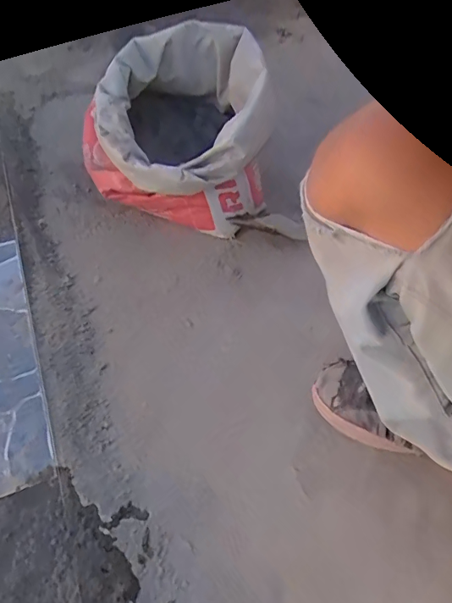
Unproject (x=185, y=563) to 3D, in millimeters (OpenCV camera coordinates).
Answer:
(-44, 285, 513)

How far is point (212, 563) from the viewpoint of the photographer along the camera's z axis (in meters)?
0.515

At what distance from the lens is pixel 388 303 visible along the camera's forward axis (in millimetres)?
370

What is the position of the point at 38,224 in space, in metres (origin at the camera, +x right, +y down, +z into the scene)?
(-0.310, -0.128, 0.780)

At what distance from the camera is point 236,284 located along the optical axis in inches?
29.53

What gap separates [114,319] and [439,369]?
0.471 meters

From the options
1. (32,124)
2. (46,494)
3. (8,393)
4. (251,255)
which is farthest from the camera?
(32,124)

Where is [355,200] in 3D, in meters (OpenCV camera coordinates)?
(0.090, -0.070, 0.329)

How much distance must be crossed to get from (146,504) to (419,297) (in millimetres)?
395

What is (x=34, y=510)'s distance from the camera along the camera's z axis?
51.6 cm

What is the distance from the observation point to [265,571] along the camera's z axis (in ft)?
1.685

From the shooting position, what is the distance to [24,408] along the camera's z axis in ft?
1.905

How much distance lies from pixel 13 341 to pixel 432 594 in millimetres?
576

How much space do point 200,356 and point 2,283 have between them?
307mm

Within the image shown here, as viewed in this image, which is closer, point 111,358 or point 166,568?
point 166,568

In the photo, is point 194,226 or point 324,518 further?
point 194,226

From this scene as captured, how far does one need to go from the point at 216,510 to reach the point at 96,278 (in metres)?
0.389

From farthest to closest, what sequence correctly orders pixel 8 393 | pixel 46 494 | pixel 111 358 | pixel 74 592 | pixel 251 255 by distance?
pixel 251 255, pixel 111 358, pixel 8 393, pixel 46 494, pixel 74 592

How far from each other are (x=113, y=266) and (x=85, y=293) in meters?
0.069

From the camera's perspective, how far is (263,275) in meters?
0.782

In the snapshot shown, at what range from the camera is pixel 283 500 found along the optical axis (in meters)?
0.557

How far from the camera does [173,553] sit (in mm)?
518

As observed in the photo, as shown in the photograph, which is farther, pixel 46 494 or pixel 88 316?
pixel 88 316
